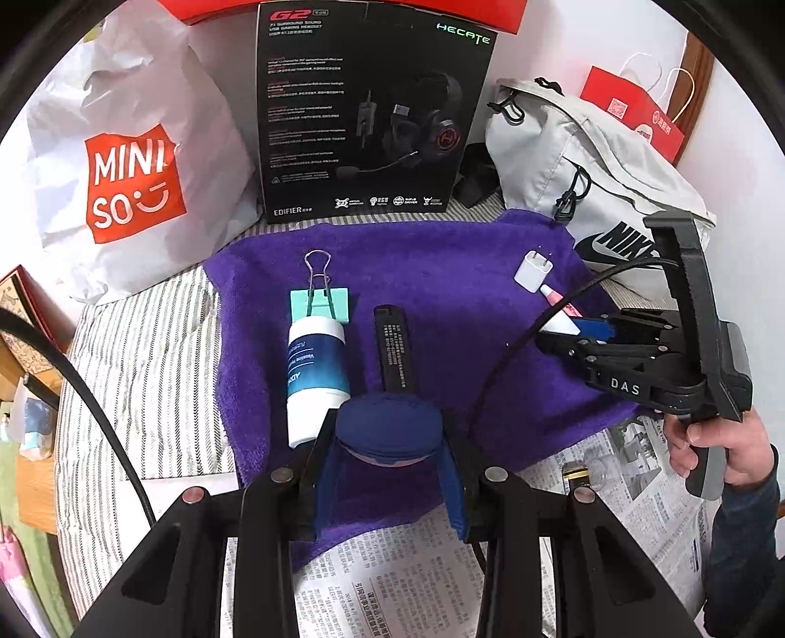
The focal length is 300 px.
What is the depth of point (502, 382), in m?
0.207
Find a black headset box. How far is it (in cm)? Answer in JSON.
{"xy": [373, 113], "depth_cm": 21.3}
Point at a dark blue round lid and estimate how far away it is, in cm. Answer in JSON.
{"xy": [390, 427], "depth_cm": 9.9}
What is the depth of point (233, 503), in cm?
6.9
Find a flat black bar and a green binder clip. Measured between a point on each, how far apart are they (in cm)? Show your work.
Flat black bar: at (395, 351), depth ≈ 19.8 cm
Green binder clip: at (322, 302), depth ≈ 20.8 cm
Difference across the image ≈ 6.2 cm
Depth difference = 20.8 - 19.8 = 1.0 cm
Straight-line distance = sqrt(difference across the image^2 + depth difference^2) = sqrt(6.2^2 + 1.0^2) = 6.3 cm
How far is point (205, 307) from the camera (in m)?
0.219
